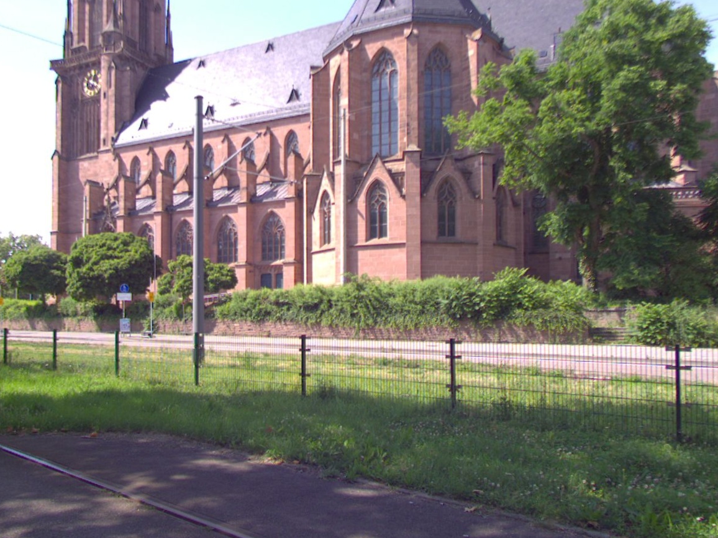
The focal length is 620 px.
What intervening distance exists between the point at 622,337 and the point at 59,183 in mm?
66248

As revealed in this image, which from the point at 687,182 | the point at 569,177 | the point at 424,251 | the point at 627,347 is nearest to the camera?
the point at 627,347

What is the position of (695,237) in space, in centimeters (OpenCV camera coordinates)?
(1783, -160, 3668)

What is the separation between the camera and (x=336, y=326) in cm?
3587

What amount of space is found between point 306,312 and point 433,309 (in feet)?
26.5

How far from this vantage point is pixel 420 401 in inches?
358

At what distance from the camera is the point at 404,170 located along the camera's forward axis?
42.0 m

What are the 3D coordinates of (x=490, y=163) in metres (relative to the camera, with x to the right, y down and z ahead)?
(8.39, -6.67, 42.70)

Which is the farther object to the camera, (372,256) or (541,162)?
(372,256)

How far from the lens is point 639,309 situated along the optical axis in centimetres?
3105

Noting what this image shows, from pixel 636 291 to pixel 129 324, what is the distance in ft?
102

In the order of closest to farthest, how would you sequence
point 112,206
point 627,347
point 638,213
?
point 627,347, point 638,213, point 112,206

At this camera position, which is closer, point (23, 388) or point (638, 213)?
point (23, 388)

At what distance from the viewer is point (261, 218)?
189ft

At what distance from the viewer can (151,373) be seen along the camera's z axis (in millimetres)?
14778

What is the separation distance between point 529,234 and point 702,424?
41528 millimetres

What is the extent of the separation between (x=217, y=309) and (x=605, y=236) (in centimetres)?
2356

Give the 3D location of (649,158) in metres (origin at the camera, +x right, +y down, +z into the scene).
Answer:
(14.11, -5.25, 33.46)

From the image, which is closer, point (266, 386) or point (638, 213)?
point (266, 386)

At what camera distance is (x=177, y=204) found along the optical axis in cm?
6356

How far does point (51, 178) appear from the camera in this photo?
72855 millimetres

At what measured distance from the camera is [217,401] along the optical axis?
9.86 m

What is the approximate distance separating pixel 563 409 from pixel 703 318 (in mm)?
22072
